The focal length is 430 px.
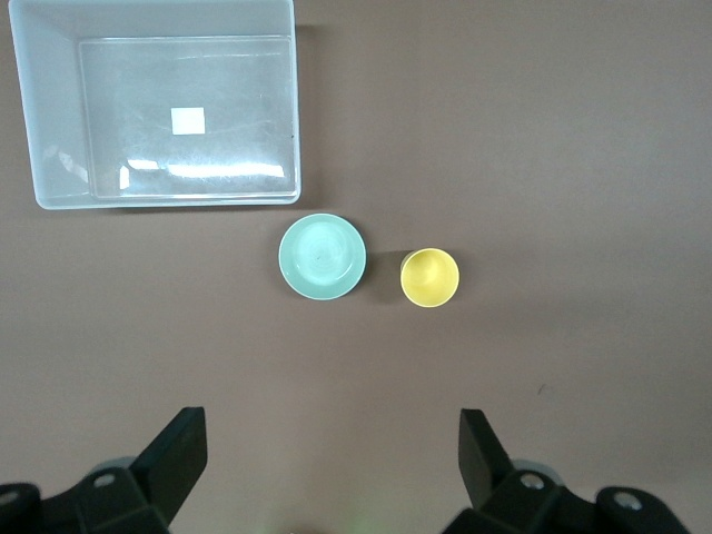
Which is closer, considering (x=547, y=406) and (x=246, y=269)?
(x=246, y=269)

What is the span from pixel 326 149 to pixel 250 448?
476 millimetres

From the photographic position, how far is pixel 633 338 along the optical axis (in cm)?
67.0

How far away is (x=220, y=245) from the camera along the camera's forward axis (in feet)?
2.065

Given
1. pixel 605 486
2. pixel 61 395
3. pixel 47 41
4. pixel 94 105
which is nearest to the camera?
pixel 47 41

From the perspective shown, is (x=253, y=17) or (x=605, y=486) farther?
(x=605, y=486)

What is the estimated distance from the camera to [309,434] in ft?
2.230

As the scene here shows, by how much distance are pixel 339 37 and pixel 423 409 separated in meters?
0.563

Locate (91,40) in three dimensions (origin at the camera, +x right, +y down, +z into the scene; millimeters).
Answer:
(-364, -314, 581)

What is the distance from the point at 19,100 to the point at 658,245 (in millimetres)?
944

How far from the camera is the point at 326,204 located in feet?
2.053

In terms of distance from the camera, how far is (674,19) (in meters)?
0.598

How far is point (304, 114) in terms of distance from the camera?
604mm

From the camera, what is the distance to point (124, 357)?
0.651 metres

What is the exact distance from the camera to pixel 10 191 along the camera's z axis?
0.609 m

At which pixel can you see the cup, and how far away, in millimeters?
(428, 277), 622 millimeters

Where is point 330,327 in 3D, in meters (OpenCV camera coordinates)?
(-0.043, 0.085, 0.655)

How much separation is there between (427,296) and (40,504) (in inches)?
21.15
